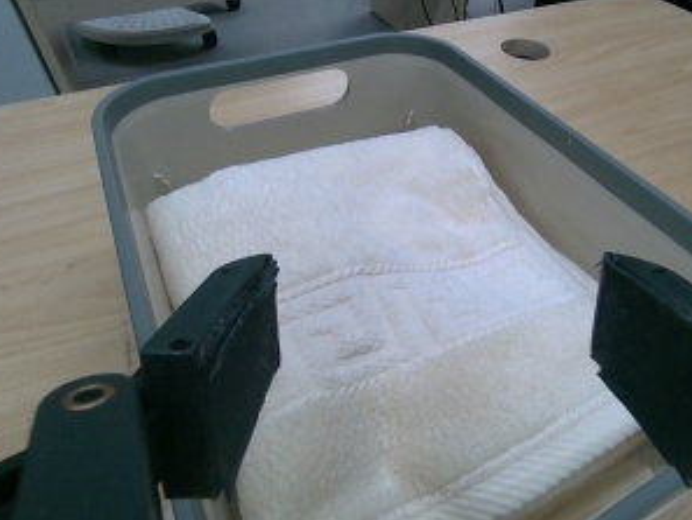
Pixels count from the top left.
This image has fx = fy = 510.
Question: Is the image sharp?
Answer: No, slightly soft and grainy.

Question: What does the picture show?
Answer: A folded cream-white towel lies in a beige plastic basket with a grey rim on a wooden table, with two dark gripper fingers in front.

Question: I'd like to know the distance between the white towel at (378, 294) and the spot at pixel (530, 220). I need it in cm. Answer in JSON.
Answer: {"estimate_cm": 11.3}

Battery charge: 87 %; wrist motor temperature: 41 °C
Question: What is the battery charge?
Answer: The battery charge is 87 %.

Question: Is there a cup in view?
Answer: No, there isn't.

